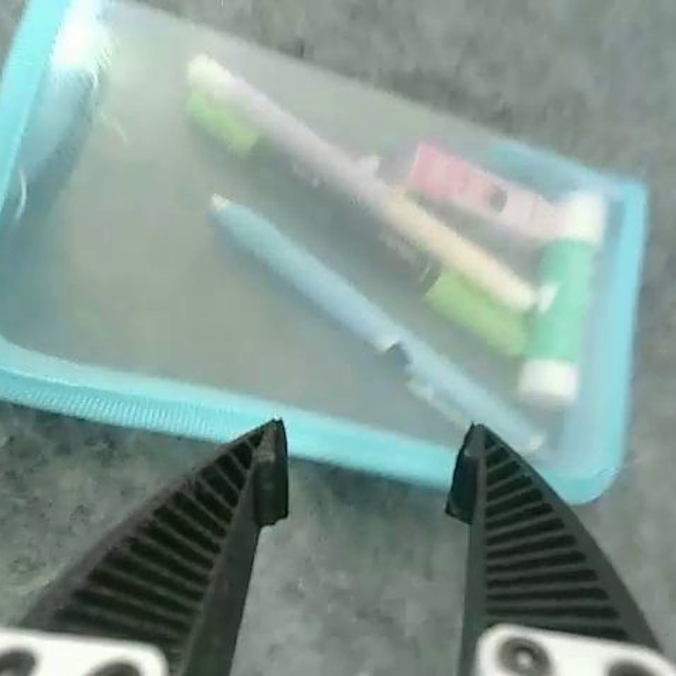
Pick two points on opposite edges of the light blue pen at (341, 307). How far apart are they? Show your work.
Real size ≈ 13.9 cm
Opposite edges: (212, 207), (530, 452)
Size in pixels = √((530 - 212)² + (452 - 207)²) = 401 px
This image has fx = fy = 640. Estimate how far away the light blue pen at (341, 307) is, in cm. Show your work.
Depth = focal length · real size / size in pixels = 640 · 13.9 / 401 = 22.2 cm
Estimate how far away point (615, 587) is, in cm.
8.9
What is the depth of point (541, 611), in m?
0.09
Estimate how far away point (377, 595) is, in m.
0.20
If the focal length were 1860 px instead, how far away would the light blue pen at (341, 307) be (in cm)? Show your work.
Depth = focal length · real size / size in pixels = 1860 · 13.9 / 401 = 64.5 cm
